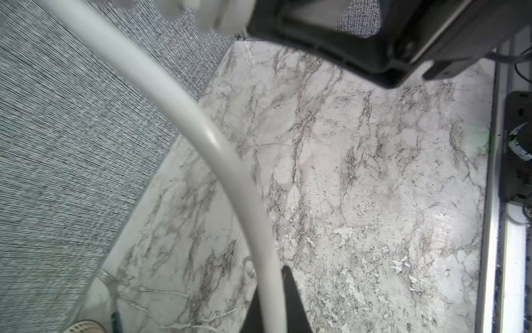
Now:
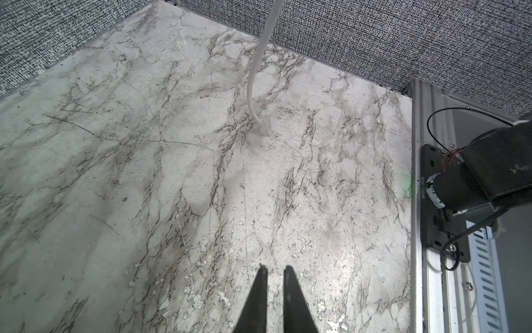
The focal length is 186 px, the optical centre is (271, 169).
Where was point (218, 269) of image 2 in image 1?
[304, 223]
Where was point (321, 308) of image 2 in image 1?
[385, 250]
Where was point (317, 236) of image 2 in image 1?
[379, 198]
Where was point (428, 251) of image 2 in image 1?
[508, 205]
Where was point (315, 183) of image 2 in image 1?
[374, 156]
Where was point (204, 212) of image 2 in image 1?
[289, 188]
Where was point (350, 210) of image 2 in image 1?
[411, 174]
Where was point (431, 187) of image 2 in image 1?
[515, 139]
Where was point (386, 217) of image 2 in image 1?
[453, 177]
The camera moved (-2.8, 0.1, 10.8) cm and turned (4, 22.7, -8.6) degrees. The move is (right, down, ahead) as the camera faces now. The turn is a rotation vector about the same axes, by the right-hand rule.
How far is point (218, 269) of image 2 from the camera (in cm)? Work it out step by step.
In image 1: (304, 223)
Lens distortion: small, but non-square pixels can throw off triangulation
Depth by eye ≈ 23.9 cm
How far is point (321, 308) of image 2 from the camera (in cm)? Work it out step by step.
In image 1: (385, 250)
Lens distortion: small, but non-square pixels can throw off triangulation
Depth by eye ≈ 23.6 cm
